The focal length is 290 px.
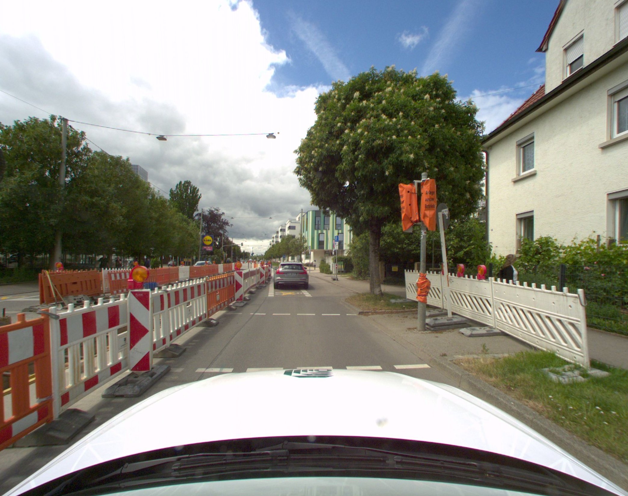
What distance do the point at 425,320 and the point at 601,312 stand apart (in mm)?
4161

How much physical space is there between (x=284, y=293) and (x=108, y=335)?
9976 millimetres

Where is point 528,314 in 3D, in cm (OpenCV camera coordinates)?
(338, 104, 470)

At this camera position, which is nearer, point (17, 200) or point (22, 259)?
point (17, 200)

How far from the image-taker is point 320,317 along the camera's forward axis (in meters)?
7.87

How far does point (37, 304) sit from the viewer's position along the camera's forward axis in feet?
32.4

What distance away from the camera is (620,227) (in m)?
9.15

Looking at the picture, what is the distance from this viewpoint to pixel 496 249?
14.2 meters

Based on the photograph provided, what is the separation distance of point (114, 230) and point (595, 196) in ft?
84.6

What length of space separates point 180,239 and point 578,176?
4008 cm

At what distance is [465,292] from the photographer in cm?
671

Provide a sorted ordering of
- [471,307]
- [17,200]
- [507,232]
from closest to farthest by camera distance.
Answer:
1. [471,307]
2. [507,232]
3. [17,200]

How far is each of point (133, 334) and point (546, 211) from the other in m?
13.8

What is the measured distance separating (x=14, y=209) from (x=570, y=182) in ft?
88.1

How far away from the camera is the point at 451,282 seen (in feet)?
24.2

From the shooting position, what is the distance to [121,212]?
65.0 feet

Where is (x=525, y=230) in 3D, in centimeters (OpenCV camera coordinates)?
(903, -73, 1284)

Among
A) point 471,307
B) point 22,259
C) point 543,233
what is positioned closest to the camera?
point 471,307

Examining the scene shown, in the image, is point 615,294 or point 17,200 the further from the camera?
point 17,200

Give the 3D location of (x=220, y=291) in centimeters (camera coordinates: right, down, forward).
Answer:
(-268, 125, 825)

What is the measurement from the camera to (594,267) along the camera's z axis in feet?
25.5

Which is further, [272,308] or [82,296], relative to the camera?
[82,296]

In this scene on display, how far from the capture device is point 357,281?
2057 cm
